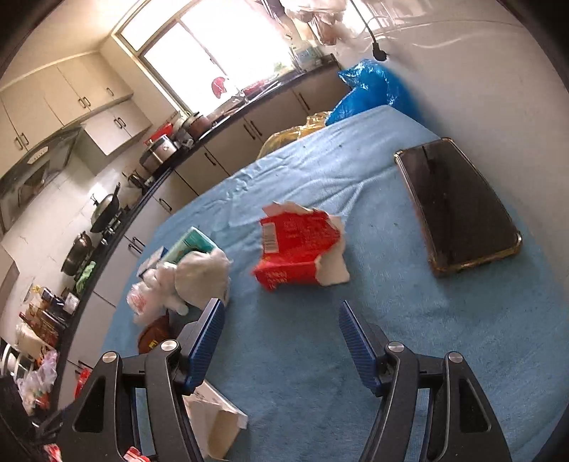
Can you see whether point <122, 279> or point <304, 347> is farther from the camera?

Point <122, 279> is further away.

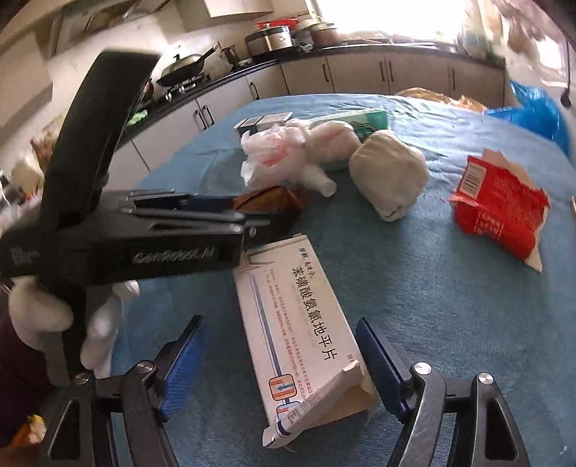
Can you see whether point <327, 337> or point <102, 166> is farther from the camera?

Point <327, 337> is further away.

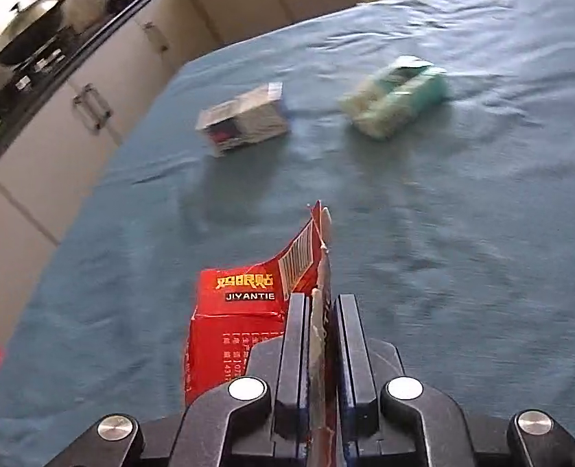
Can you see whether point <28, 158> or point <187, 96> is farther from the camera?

Point <28, 158> is further away.

